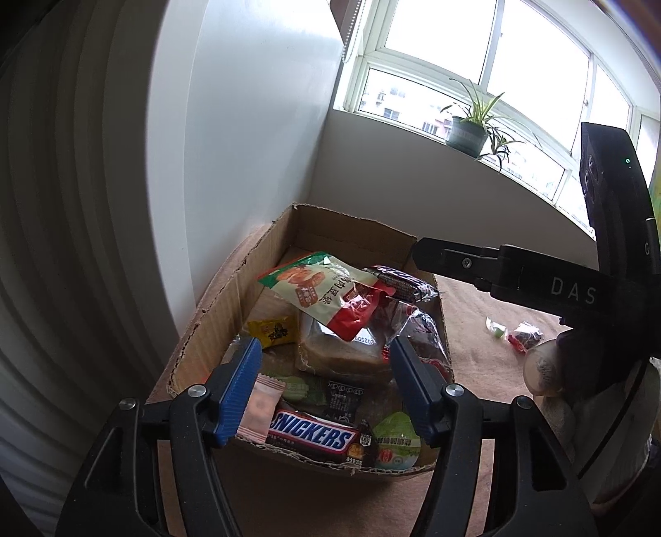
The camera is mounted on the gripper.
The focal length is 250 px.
<question>Work out how far the pink sachet at pixel column 258, row 409 is from the camera's viewpoint.</question>
<answer>146 mm</answer>
<question>whats closer to the camera the point at column 254, row 468 or the point at column 422, row 180</question>
<answer>The point at column 254, row 468</answer>
<question>Estimate the true distance between the open cardboard box at pixel column 219, row 306 and the point at column 464, row 371.</question>
<answer>251 mm</answer>
<question>Does the gap between the lens and the open cardboard box at pixel column 219, row 306 exceed 300 mm? Reply YES or NO.</question>
<answer>NO</answer>
